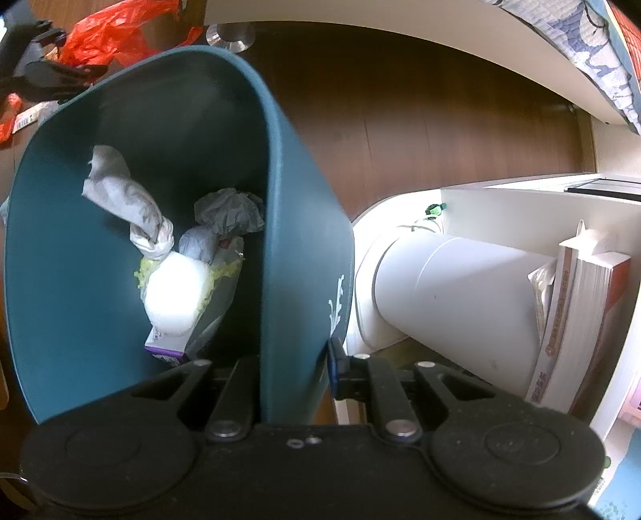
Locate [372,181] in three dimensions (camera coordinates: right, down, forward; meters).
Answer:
(0.086, -0.149, 0.448)

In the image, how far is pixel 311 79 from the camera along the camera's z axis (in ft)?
1.252

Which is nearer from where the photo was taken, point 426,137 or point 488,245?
point 488,245

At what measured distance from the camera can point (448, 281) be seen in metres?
0.297

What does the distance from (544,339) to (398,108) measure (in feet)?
1.400

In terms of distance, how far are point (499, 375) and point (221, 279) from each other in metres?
0.278

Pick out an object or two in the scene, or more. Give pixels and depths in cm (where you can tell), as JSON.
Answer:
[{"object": "teal trash bin", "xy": [305, 260]}, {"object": "white bin", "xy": [453, 304], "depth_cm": 28.5}, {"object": "white shelf", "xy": [521, 188]}]

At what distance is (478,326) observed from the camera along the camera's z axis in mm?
253

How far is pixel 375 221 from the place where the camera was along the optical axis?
16.45 inches

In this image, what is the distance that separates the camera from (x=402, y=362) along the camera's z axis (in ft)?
1.383

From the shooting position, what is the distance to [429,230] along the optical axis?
17.35 inches

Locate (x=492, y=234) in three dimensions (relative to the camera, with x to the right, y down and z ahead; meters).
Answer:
(0.247, -0.060, 0.368)

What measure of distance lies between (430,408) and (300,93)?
439mm

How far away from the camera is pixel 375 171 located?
447 mm

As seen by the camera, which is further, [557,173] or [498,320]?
[557,173]

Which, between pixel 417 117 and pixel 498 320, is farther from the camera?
pixel 417 117

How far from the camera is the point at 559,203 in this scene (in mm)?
259

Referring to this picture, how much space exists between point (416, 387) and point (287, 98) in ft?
1.377
